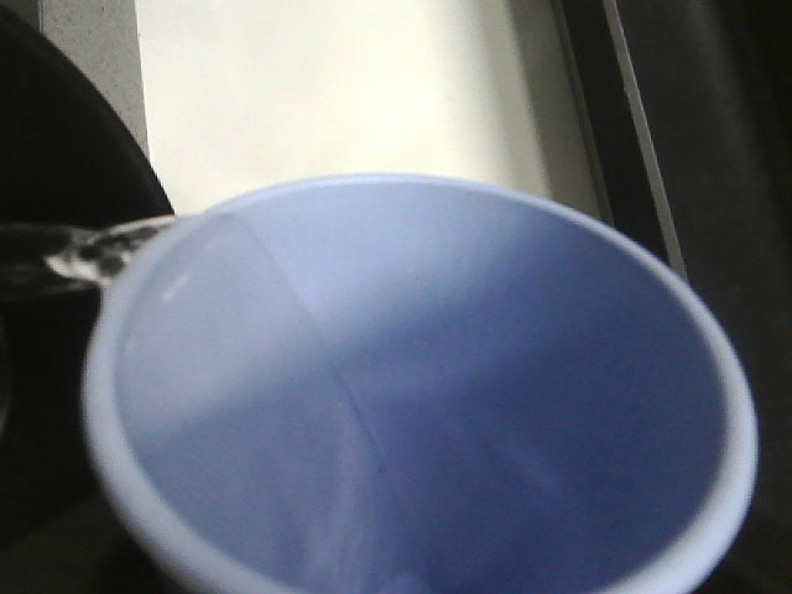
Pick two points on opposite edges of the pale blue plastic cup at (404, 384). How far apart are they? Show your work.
Physical size ≈ 8.8 cm
Edges: (86, 384), (745, 384)
Size in the image = 745 − 86 = 659 px
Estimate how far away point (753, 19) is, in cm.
33.7
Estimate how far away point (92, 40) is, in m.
0.437
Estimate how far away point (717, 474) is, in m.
0.073
